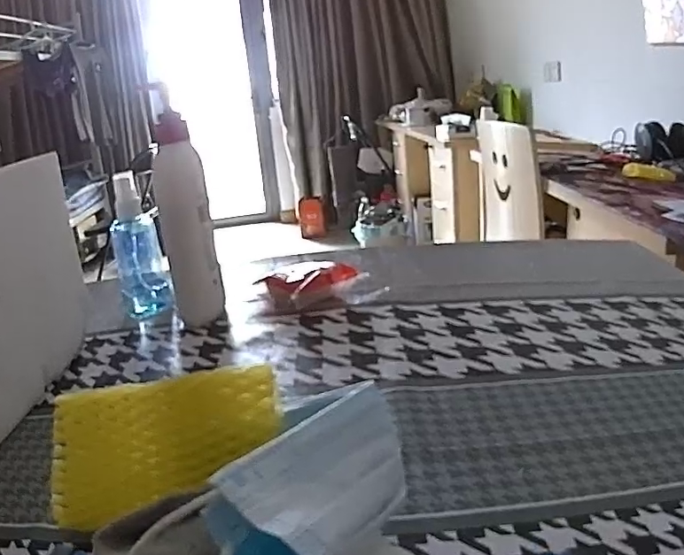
Does point <657, 181> lie farther from the camera than point <569, 535>? Reply YES or NO. Answer: YES
How far does the camera sit from point <676, 366>? (in millimeters) Answer: 320 mm
Distance between point <657, 181> and point <569, 535> please
(in millimeters) Answer: 1076 mm
Depth to point <353, 201>, please. (in millimeters) Answer: 3438 mm
How far are point <267, 266> and point <353, 201> from each other? (in millimeters) Answer: 2922 mm
